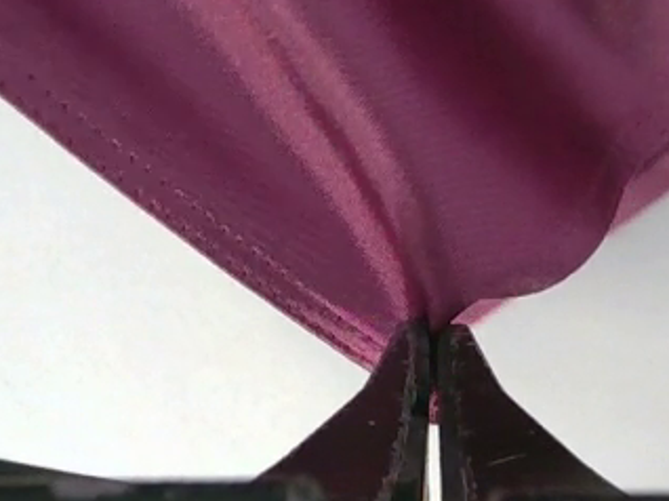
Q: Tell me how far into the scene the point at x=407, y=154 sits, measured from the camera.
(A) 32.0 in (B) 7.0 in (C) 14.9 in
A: (B)
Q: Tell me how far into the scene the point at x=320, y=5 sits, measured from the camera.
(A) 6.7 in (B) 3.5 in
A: (A)
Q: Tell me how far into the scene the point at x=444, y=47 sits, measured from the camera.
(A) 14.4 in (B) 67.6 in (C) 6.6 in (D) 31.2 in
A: (C)
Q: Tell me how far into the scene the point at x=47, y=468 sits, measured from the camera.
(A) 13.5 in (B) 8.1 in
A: (A)
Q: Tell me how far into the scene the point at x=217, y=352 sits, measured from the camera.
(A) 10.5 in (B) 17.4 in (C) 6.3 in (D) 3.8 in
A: (A)
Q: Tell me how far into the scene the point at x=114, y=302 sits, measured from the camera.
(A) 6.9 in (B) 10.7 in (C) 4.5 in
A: (B)
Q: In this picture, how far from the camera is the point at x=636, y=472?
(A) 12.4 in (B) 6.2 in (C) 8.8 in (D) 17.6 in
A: (C)
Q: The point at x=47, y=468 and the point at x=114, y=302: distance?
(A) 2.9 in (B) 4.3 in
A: (B)
